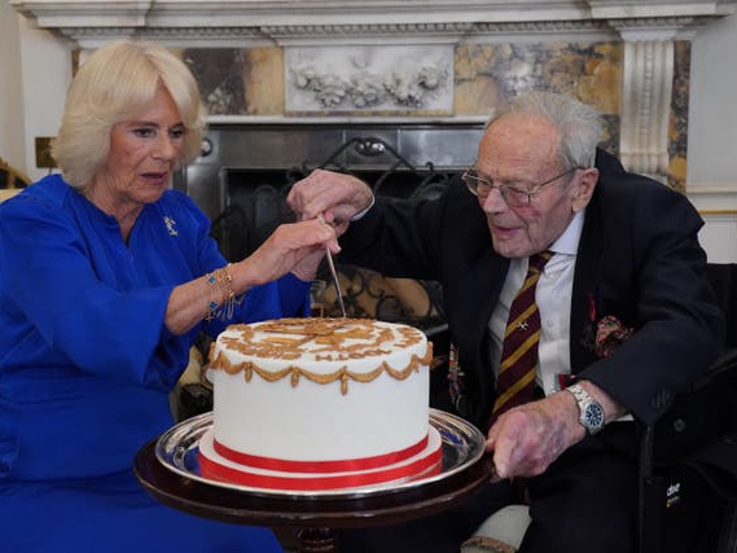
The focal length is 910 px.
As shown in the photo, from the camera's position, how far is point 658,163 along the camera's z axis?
376 centimetres

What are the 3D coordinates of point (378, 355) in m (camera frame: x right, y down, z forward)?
(0.01, 0.10, 1.18)

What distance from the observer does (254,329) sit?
1338 millimetres

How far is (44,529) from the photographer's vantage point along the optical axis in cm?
157

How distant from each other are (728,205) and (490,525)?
2579mm

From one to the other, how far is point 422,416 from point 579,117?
2.59 feet

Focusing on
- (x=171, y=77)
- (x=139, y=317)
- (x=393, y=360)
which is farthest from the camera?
(x=171, y=77)

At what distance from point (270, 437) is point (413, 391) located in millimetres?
202

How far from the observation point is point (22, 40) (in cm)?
401

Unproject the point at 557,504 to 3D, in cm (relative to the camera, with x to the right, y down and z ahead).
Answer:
(33, 40, 162)

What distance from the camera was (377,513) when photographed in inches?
42.6

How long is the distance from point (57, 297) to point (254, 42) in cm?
266

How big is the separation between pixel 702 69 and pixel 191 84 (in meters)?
2.74

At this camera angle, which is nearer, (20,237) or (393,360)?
(393,360)

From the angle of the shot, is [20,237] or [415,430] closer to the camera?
[415,430]

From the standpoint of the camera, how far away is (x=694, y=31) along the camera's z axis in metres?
3.71

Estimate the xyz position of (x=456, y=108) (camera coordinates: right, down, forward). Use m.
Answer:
(0.37, -0.71, 3.86)

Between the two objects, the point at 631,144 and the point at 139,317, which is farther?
the point at 631,144

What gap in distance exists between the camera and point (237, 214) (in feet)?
13.1

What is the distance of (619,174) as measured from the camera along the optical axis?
1901 millimetres

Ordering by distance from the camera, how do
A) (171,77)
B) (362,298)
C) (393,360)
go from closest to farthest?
(393,360), (171,77), (362,298)

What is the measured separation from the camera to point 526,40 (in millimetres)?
3791

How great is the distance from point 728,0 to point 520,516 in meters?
2.68
